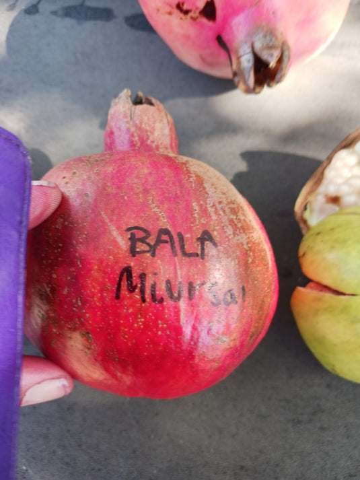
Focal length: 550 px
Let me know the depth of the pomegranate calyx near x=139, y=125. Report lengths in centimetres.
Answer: 23.8cm
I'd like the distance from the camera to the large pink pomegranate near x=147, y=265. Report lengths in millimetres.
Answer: 194mm
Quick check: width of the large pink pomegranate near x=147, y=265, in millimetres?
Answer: 89mm
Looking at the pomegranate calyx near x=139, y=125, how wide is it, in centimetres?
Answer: 3.2cm
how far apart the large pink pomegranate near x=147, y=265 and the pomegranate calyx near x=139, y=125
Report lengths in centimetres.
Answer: 7.3cm
